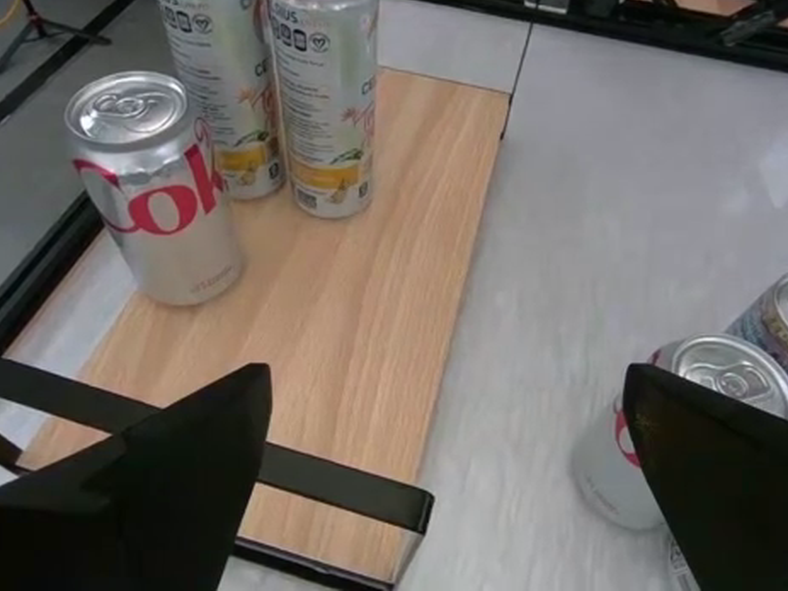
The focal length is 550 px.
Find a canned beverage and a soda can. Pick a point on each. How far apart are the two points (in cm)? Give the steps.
Canned beverage: pixel (140, 138), depth ≈ 24.4 cm
Soda can: pixel (719, 361), depth ≈ 24.7 cm
Difference in the image plane ≈ 27.9 cm
Depth difference = 24.7 − 24.4 = 0.3 cm
Total distance = √(difference in the image plane² + depth difference²) = √(27.9² + 0.3²) = 27.9 cm
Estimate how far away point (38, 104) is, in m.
1.819
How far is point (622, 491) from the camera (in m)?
0.293
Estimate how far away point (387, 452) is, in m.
0.282
